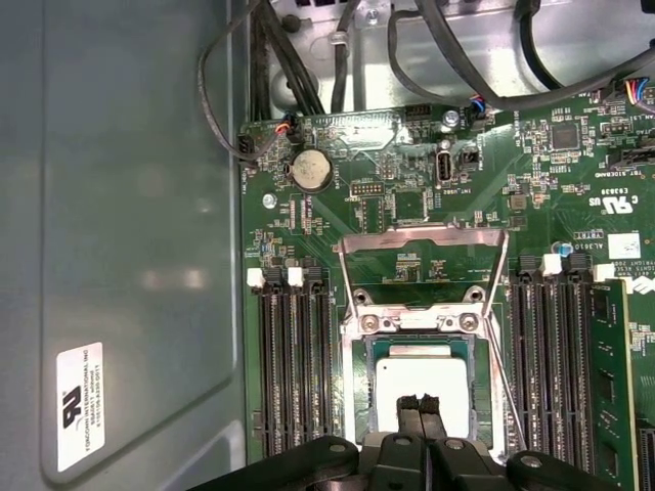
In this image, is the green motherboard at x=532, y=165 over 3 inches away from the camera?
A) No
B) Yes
B
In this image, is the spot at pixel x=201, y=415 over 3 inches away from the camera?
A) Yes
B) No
A
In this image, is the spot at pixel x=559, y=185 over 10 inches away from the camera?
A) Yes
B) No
B
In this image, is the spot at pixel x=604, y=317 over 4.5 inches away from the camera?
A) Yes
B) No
A
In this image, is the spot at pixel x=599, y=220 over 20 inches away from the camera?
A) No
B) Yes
A
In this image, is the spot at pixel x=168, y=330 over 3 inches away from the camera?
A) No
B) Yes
B
